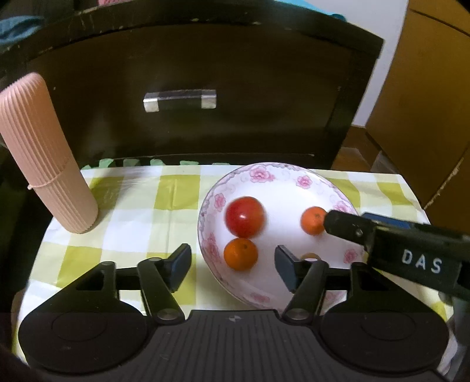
(1) Compare the true physical dimensions of the red tomato at <245, 218> and the orange at <240, 252>. Which is smaller? Answer in JSON.
Solution: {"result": "orange"}
(2) The pink ribbed container at <53, 184> is the destination. Which way should the orange at <240, 252> be pushed: left or right? Answer in JSON.
Solution: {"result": "left"}
(3) With respect to the camera, is the pink ribbed container at <53, 184> moved farther or closer when it's brought to the floral plate at <286, 190>? Answer in JSON.
Solution: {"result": "farther"}
(4) Where the floral plate at <286, 190> currently is, that's where the orange at <240, 252> should go; what's the move in the camera's left/right, up/down and forward/back directions? Answer in centimeters. No need to be exact. Count right and down and forward as positive. Answer in JSON.
Solution: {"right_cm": 6, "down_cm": -6, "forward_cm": 8}
(5) Which horizontal direction does the red tomato at <245, 218> take toward the pink ribbed container at <53, 184> in this image, right or left? Answer in JSON.
Solution: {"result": "left"}
